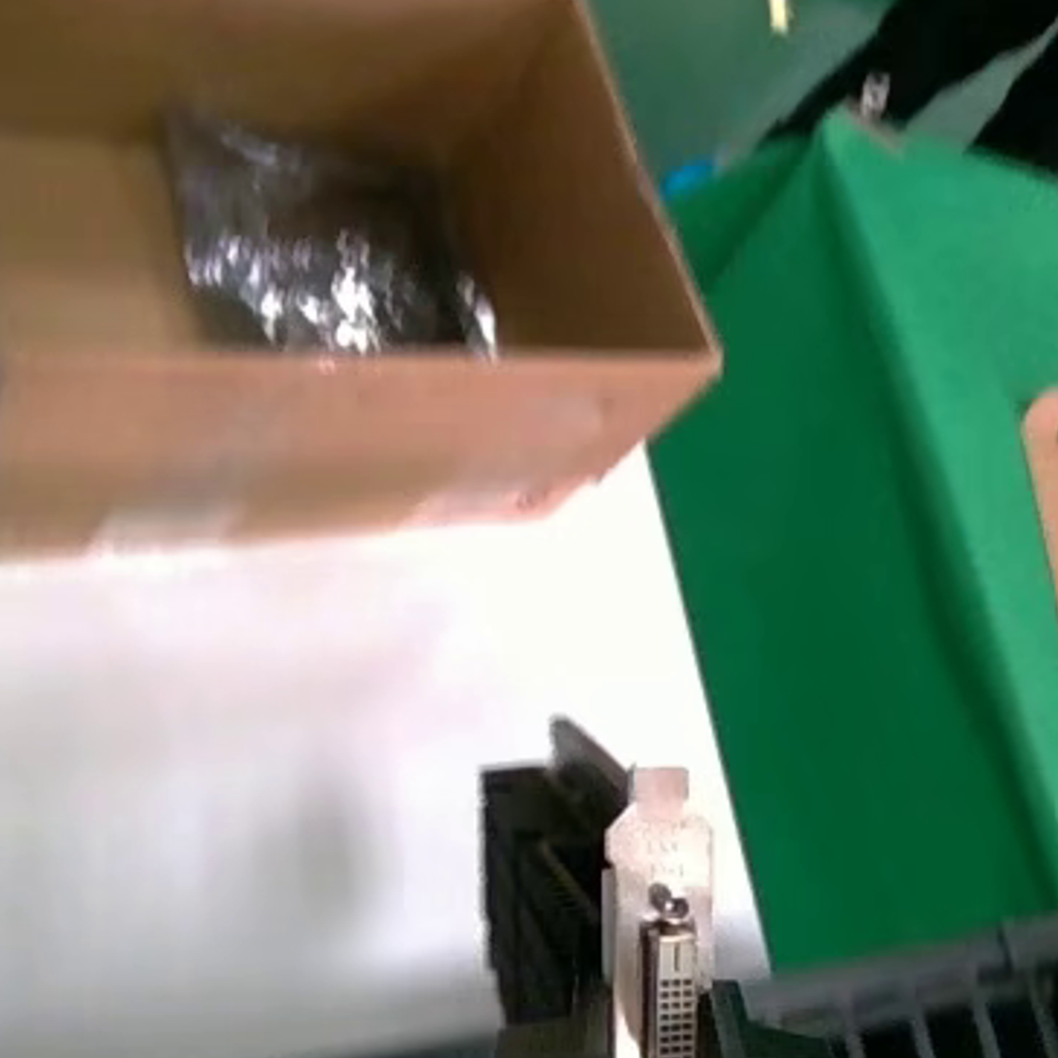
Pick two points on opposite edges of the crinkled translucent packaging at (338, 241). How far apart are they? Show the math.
Real size ≈ 15.3 cm
Edges: (181, 224), (456, 255)
Size in the image = √((456 − 181)² + (255 − 224)²) = 277 px
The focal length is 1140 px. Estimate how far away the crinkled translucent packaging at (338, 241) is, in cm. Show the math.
Distance from the camera = focal length × real size / size in the image = 1140 × 15.3 / 277 = 63.0 cm
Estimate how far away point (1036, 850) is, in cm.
80.8
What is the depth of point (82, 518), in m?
0.461
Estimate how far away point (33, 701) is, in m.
0.461
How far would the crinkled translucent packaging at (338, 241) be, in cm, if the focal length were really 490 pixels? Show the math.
Distance from the camera = focal length × real size / size in the image = 490 × 15.3 / 277 = 27.1 cm
